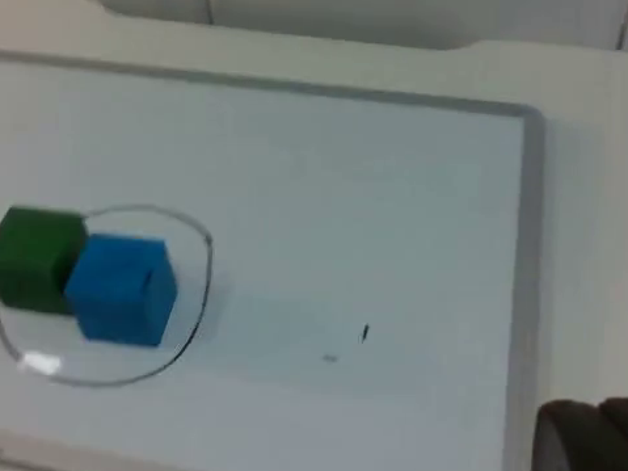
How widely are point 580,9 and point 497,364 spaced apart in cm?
37.5

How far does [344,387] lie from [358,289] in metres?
0.08

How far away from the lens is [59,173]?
61.9cm

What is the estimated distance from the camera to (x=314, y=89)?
69.0 centimetres

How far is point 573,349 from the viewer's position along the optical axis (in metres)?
0.49

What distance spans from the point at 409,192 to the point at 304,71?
0.607 feet

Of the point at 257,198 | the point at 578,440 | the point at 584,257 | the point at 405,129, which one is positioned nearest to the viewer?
the point at 578,440

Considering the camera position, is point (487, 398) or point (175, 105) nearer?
point (487, 398)

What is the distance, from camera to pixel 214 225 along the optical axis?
1.885ft

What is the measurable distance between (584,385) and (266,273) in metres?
0.21

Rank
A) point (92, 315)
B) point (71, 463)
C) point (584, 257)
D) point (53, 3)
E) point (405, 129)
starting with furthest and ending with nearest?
point (53, 3) → point (405, 129) → point (584, 257) → point (92, 315) → point (71, 463)

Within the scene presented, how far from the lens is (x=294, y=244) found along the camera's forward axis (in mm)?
559

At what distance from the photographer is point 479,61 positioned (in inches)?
28.43

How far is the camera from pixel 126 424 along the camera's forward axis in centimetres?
45.7

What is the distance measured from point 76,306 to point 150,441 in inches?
3.66

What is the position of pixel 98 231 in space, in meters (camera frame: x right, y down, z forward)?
(-0.155, -0.003, 0.573)

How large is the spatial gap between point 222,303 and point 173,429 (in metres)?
0.10

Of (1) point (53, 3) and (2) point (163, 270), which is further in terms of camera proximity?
(1) point (53, 3)

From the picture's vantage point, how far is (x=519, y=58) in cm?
72.4

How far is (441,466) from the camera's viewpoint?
43.6 cm

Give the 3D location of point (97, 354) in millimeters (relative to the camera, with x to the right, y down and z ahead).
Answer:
(-134, 74, 494)

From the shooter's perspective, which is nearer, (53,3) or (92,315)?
(92,315)

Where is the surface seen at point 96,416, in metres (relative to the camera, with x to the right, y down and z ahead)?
(-0.126, 0.105, 0.462)
